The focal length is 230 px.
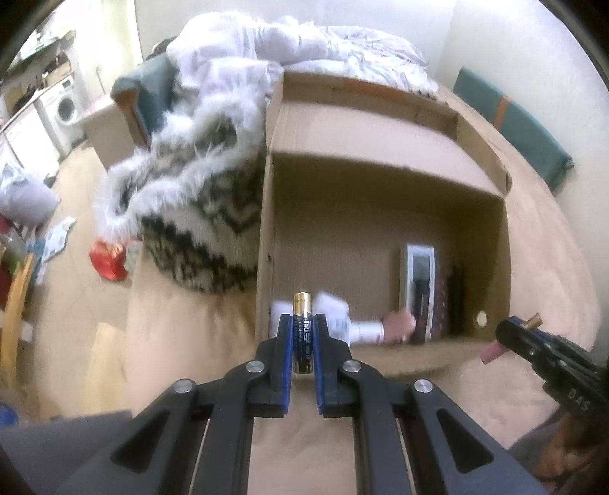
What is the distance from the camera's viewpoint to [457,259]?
289 millimetres

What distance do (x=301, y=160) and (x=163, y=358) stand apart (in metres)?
0.267

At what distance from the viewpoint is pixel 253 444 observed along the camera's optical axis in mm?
190

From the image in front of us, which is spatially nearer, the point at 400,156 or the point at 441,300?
the point at 400,156

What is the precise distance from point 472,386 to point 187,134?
0.517 metres

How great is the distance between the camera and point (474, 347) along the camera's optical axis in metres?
0.203

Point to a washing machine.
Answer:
(65, 110)

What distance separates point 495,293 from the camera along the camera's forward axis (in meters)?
0.215

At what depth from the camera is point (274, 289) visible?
269mm

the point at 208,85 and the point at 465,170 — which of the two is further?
the point at 208,85

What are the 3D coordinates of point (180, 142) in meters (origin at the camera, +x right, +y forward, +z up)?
(-0.164, 0.259, 0.156)

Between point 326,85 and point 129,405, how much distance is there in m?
0.503

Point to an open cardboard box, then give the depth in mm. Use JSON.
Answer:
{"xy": [381, 152], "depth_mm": 198}

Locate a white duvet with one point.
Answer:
(305, 42)

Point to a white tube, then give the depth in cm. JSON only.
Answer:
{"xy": [365, 331], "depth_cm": 24.7}

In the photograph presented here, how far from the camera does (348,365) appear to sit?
0.252ft

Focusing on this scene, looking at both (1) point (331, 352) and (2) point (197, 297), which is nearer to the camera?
(1) point (331, 352)

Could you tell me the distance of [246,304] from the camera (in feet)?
0.895

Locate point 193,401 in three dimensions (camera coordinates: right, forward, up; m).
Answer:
(-0.035, 0.060, -0.046)

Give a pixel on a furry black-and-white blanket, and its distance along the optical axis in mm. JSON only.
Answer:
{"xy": [183, 213], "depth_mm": 237}

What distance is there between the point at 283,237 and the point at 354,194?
3.84 inches

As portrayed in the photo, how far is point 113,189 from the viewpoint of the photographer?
0.842 ft
